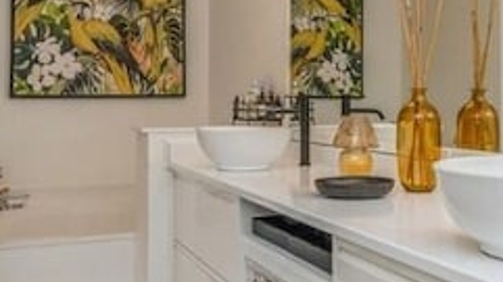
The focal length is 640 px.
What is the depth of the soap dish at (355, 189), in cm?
168.6
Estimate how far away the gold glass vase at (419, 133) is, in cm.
187.6
